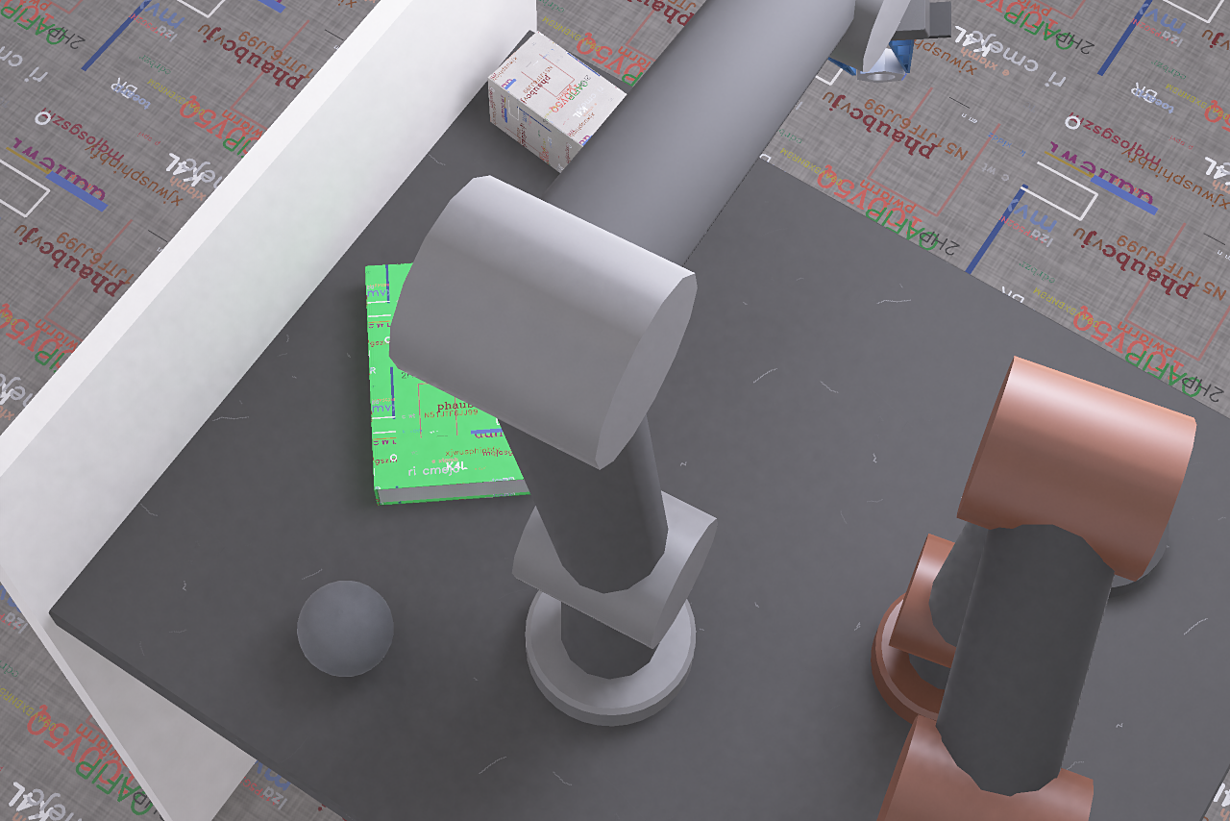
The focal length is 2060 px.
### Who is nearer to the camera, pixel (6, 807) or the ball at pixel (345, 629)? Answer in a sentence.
The nearer to the camera, of pixel (6, 807) and the ball at pixel (345, 629), is the ball at pixel (345, 629).

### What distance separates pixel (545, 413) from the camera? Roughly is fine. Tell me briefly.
The distance between the lens and pixel (545, 413) is 0.9 metres.

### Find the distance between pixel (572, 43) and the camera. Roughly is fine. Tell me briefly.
The distance between the lens and pixel (572, 43) is 2.7 metres.

